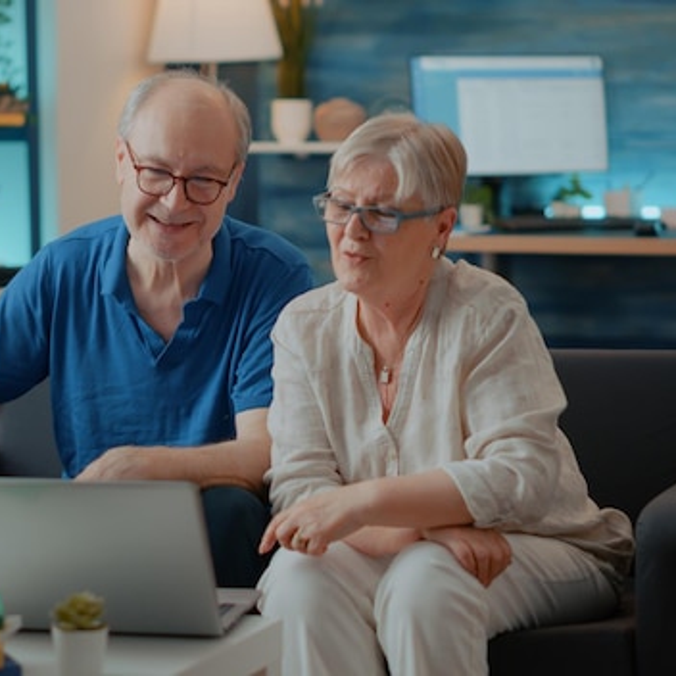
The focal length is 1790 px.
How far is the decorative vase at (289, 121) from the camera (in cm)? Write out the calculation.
Endpoints: (291, 98), (291, 144)
Actual span ≈ 14.6 cm
Span in the image = 144 − 98 = 46 px
Depth = focal length × actual span / span in the image = 1790 × 14.6 / 46 = 568.1 cm
